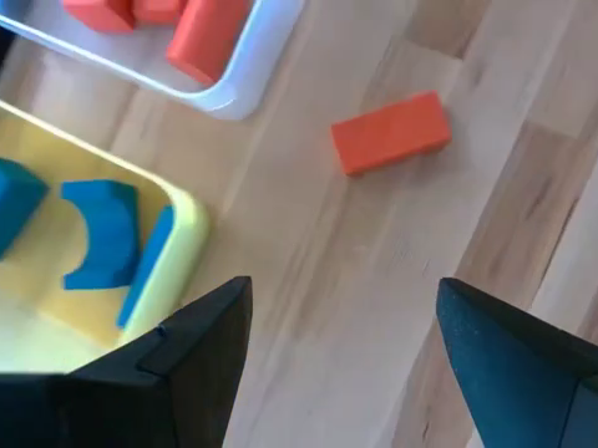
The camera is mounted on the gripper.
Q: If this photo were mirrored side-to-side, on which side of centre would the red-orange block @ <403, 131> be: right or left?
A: left
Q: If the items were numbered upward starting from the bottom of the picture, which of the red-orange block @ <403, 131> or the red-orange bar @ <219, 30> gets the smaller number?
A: the red-orange block
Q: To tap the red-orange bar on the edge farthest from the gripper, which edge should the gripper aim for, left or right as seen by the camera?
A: left
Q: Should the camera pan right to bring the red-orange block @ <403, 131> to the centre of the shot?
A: yes
